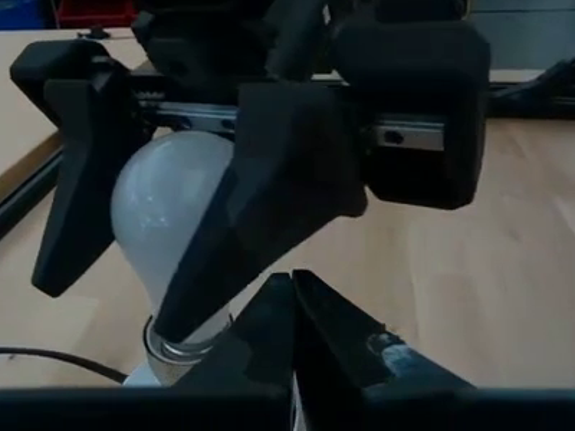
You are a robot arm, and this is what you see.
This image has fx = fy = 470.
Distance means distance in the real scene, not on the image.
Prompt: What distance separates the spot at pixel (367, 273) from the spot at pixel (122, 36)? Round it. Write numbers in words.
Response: eighty-three centimetres

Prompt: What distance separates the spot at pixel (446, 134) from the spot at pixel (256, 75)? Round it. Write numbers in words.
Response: seven centimetres

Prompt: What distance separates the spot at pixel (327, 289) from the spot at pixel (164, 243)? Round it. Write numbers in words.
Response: six centimetres

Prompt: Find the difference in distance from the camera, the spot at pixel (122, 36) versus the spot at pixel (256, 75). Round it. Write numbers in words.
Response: seventy-eight centimetres

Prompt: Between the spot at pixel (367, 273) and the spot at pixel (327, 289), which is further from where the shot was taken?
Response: the spot at pixel (367, 273)

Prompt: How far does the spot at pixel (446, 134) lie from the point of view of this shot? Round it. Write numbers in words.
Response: thirteen centimetres

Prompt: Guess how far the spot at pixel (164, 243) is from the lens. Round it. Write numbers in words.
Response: thirteen centimetres

